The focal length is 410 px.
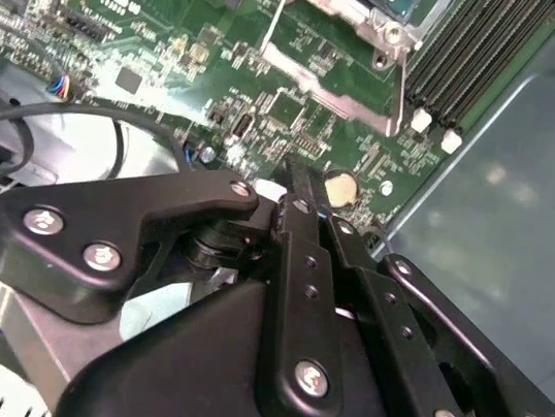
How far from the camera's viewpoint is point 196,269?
11.0cm

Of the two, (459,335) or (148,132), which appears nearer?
(459,335)

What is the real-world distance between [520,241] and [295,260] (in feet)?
0.380

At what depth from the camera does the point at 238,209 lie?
11.3cm

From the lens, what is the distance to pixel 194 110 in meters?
0.208

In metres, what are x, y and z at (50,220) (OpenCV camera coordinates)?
(-0.039, 0.002, 0.069)

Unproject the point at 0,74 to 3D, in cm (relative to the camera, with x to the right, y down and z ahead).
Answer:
(-14.4, -6.9, 20.6)

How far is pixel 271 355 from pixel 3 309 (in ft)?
0.150

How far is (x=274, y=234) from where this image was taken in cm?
10.8

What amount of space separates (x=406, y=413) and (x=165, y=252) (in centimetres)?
6.3

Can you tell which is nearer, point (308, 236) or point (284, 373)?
point (284, 373)

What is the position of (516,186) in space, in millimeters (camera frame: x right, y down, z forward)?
(103, -10, 178)

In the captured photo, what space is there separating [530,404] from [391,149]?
0.154 meters

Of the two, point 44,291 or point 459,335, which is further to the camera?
point 459,335

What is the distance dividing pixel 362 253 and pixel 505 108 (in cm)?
13.8

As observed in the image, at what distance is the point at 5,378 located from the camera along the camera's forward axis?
17.4 cm

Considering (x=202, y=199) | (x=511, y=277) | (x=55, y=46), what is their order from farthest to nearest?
(x=55, y=46) > (x=511, y=277) > (x=202, y=199)

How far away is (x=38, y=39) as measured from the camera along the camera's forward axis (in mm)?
188

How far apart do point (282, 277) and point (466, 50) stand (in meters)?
0.173

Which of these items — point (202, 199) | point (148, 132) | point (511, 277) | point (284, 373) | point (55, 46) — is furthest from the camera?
point (148, 132)

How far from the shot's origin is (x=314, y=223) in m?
0.121

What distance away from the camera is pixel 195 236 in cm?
11.0

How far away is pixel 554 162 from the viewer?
166 millimetres
